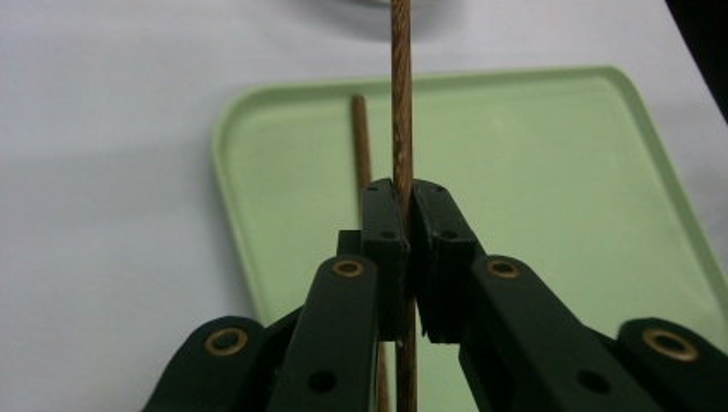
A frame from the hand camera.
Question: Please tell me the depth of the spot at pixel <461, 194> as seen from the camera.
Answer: 22.2cm

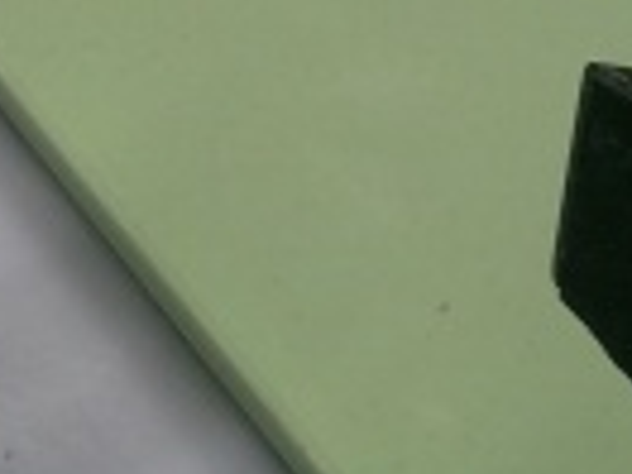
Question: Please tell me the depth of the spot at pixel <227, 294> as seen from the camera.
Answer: 18.2cm

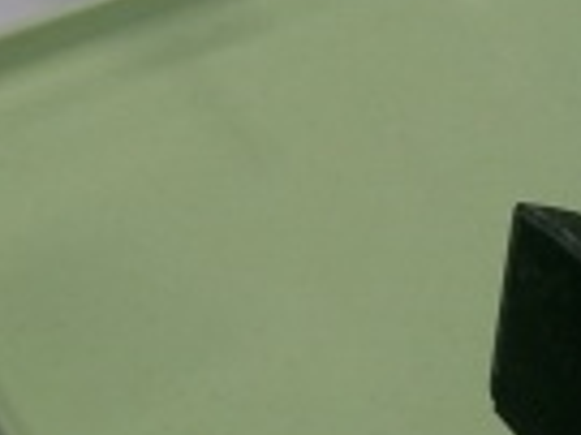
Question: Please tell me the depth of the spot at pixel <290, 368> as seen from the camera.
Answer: 20.1cm

